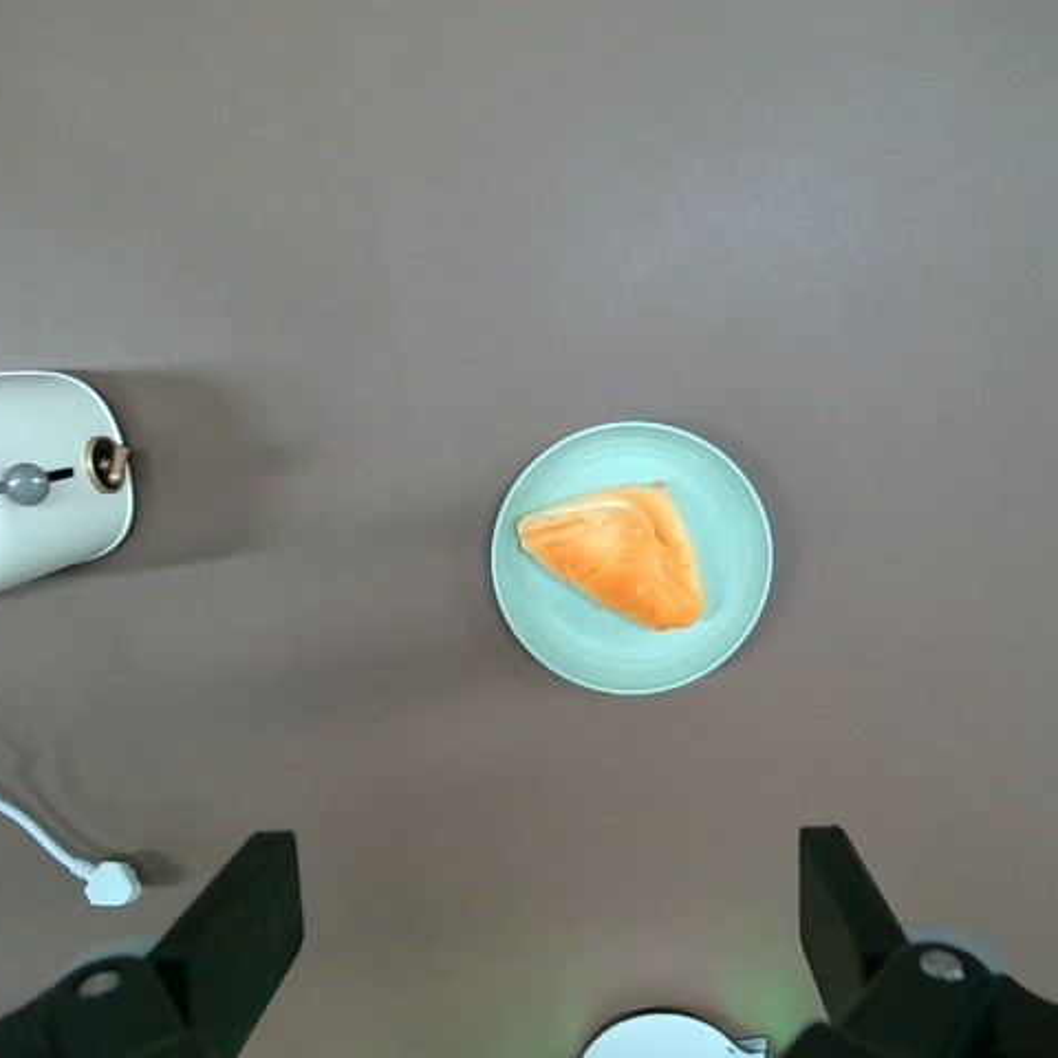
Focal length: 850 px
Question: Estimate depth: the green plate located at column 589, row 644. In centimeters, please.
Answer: 62.9 centimeters

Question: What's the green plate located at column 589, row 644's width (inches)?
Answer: 7.9 inches

